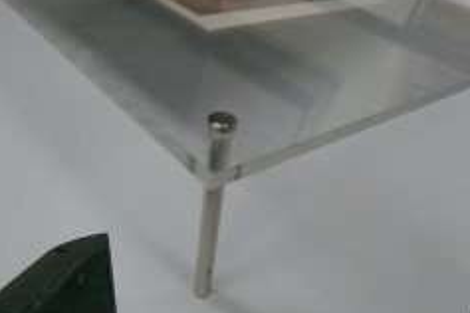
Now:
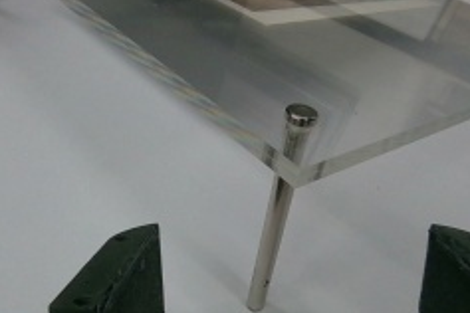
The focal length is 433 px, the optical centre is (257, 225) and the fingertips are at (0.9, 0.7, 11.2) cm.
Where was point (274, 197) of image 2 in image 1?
[206, 197]
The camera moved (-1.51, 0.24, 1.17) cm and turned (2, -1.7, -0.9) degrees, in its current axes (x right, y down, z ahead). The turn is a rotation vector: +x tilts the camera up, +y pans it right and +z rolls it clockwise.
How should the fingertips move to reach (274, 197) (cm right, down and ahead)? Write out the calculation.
In image 1: (206, 197)
Lens distortion: small
Corrected for the turn = (206, 197) rotated by (-2, 1.7, 0.9) degrees = (219, 212)
Disparity in x = 219 - 274 = -55 px
Pixels from centre = 219 - 257 = -38 px
Depth = (focal length * move right - pixels from centre * move ahead) / disparity = (433 * (-1.51) - (-38) * 1.17) / (-55) = (-653.83 - (-44.46)) / (-55) = -609.37 / (-55) = 11.1 cm
Right of the camera = (x - centre x) * depth / focal length = (274 - 257) * 11.1 / 433 = 0.4 cm
Down from the camera = (y - centre y) * depth / focal length = (197 - 225) * 11.1 / 433 = -0.7 cm
From the fingertips = (right, down, depth) - fingertips = (0.4, -0.7, 11.1) - (0.9, 0.7, 11.2) = (-0.5, -1.4, -0.1) cm
Is that point where the fingertips would close? maybe
